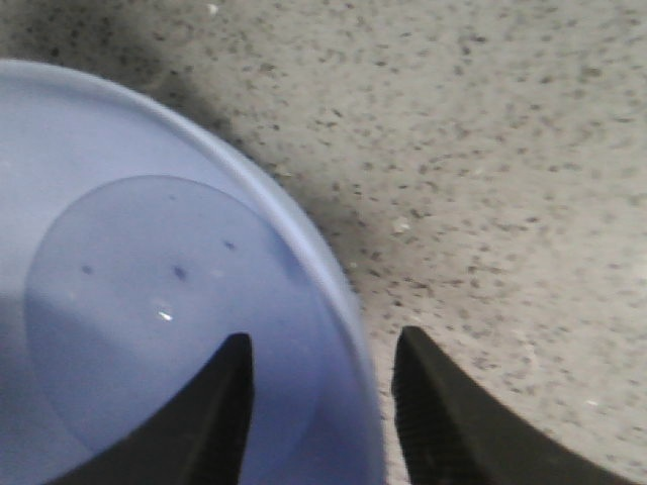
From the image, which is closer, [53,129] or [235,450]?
[235,450]

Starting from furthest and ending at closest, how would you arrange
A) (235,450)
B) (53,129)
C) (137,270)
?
1. (137,270)
2. (53,129)
3. (235,450)

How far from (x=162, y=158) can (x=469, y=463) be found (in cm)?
12.0

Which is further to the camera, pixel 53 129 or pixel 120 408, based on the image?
pixel 120 408

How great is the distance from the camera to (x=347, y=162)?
157 millimetres

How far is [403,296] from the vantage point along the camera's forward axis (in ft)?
0.518

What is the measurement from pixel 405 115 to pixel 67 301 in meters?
0.130

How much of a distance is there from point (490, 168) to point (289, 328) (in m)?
0.079

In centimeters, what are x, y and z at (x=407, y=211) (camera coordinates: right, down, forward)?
(2.5, -0.6, 15.5)

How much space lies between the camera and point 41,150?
14.9 cm

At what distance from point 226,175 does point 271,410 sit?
0.251 feet

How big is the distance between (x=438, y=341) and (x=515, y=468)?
0.095 metres

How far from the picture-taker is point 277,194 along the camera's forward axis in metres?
0.125

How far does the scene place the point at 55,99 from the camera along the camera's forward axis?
5.30 inches

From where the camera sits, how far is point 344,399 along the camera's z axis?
0.144m

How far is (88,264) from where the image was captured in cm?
16.8

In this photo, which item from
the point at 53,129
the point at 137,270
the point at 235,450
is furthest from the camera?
the point at 137,270

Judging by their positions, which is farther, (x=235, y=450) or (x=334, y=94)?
(x=334, y=94)

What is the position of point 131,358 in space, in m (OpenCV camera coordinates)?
(-0.067, 0.043, 0.171)

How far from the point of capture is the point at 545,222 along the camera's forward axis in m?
0.147

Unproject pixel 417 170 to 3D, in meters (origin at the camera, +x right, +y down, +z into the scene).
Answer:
(0.028, -0.019, 0.153)

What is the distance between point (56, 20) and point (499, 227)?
6.48 inches

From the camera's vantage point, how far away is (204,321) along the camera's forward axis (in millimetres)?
164
